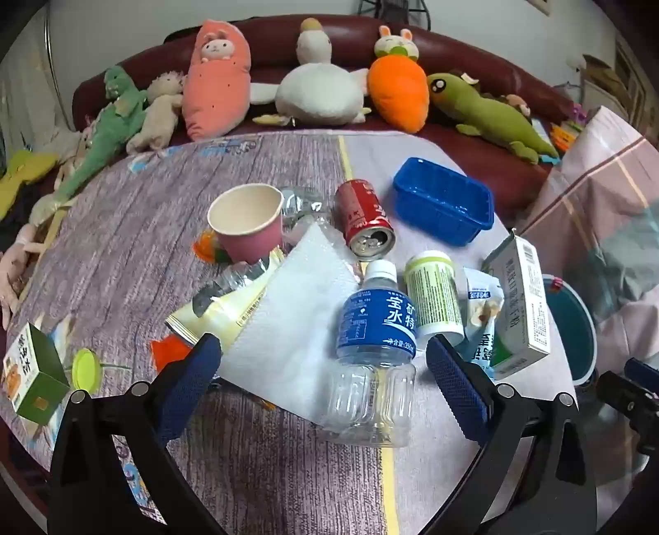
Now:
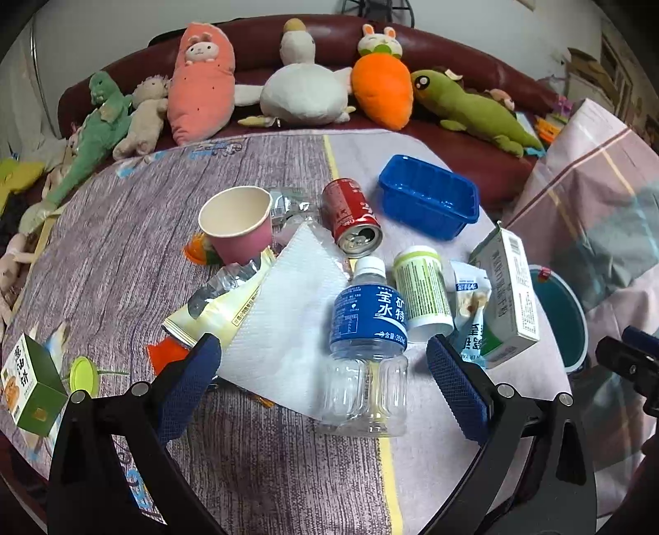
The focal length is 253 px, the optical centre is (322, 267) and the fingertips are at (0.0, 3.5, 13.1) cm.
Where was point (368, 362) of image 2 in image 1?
[375, 370]
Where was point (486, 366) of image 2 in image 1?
[494, 377]
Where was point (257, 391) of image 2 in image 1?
[259, 394]
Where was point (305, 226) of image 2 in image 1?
[316, 227]
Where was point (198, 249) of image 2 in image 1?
[207, 246]
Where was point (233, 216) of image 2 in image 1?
[243, 214]
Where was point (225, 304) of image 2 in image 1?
[230, 303]
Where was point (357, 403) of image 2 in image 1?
[361, 410]
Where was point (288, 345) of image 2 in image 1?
[292, 348]
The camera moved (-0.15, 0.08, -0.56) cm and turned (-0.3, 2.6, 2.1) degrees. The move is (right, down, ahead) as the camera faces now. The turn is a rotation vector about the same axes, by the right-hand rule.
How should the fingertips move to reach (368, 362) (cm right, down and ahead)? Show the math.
Same point in image 1: (375, 370)
Lens distortion: small
Corrected for the turn = (375, 370) rotated by (0.3, -2.6, -2.1) degrees = (367, 366)
Parallax in y = 366 - 362 = 4 px, too small to triangulate
Depth ≈ 16.1 cm
Right of the camera ≈ 3.1 cm
Down from the camera ≈ 6.5 cm
Offset = (right, down, depth) - fingertips = (3.1, 6.5, 16.1) - (0.0, 3.5, 13.1) = (3.1, 3.0, 3.0) cm
Between the fingers? no
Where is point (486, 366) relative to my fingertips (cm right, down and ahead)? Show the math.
Same point in image 1: (494, 377)
Lens distortion: too large to triangulate
Depth ≈ 20.2 cm
Right of the camera ≈ 16.6 cm
Down from the camera ≈ 10.0 cm
Offset = (right, down, depth) - fingertips = (16.6, 10.0, 20.2) - (0.0, 3.5, 13.1) = (16.6, 6.5, 7.1) cm
Between the fingers? no
